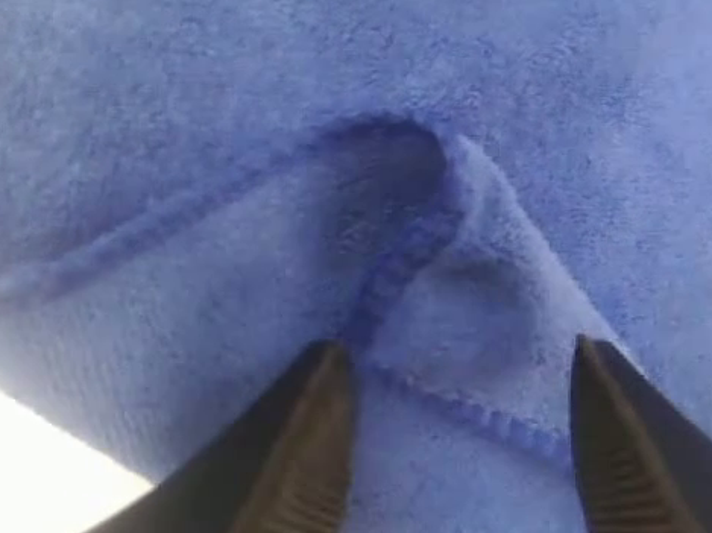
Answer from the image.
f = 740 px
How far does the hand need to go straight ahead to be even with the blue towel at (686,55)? ~52 mm
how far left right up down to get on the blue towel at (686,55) 46 mm to the right, then 45 mm up
